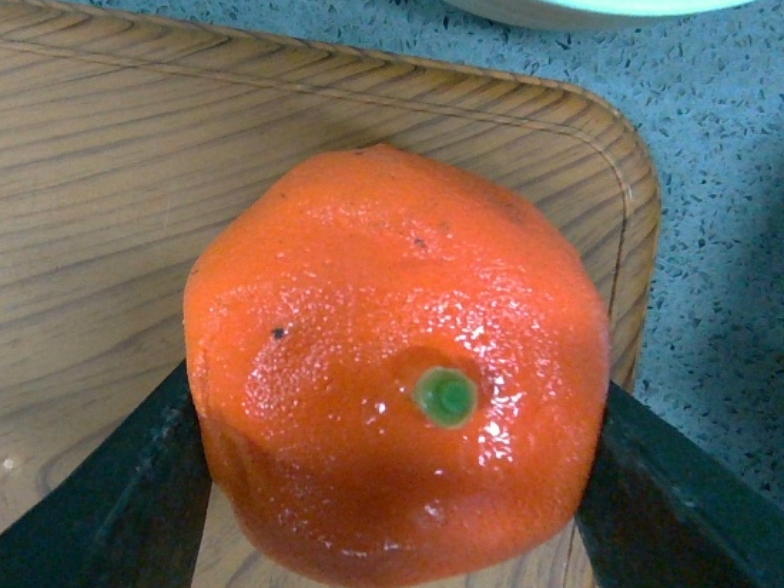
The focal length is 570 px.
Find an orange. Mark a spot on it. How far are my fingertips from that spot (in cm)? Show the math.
Where the fingertips would meet: at (384, 366), depth ≈ 10.2 cm
Orange: at (399, 343), depth ≈ 7.3 cm
Forward = object depth - fingertip depth = 7.3 - 10.2 = -2.9 cm
Right of the fingertips ≈ -0.1 cm
Down from the fingertips ≈ -0.8 cm
Distance = √(forward² + right² + down²) = √((-2.9)² + (-0.1)² + (-0.8)²) = 3.0 cm
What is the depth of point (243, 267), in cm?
7.8
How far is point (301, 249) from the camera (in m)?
0.077
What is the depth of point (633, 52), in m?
0.143
